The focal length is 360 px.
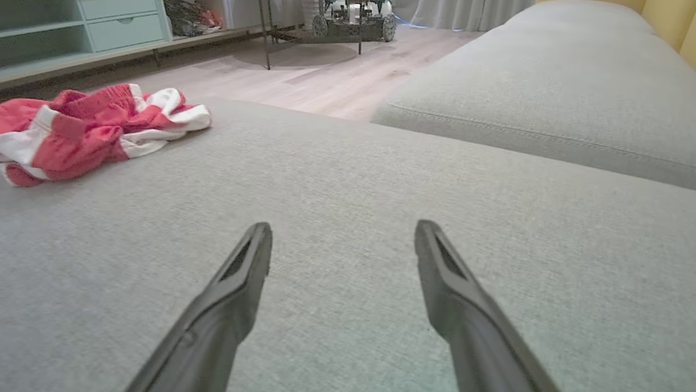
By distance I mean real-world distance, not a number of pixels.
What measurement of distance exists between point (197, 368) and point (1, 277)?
0.235 metres

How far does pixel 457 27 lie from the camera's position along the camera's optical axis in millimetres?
3340

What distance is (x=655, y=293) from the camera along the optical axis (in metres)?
0.189

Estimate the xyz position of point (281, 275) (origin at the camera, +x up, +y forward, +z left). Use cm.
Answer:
(-4.4, 20.2, 3.7)

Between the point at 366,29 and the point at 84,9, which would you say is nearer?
the point at 84,9

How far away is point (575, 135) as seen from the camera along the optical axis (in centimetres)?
48.1

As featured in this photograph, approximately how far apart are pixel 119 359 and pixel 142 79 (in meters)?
2.181

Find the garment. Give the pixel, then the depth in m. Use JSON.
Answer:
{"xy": [84, 129], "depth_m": 0.293}

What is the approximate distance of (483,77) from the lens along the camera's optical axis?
24.32 inches

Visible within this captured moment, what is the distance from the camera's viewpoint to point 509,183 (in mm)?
285

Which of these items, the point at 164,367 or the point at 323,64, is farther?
the point at 323,64

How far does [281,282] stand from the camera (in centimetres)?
19.9

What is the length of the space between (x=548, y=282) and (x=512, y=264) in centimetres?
1.9

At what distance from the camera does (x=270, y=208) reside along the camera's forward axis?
25.5 centimetres

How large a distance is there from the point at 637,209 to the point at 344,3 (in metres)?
3.012

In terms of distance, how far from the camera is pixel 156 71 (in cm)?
209.1

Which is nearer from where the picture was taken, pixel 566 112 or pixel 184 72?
pixel 566 112

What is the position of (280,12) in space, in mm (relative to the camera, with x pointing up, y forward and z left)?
(1582, 3002, 580)
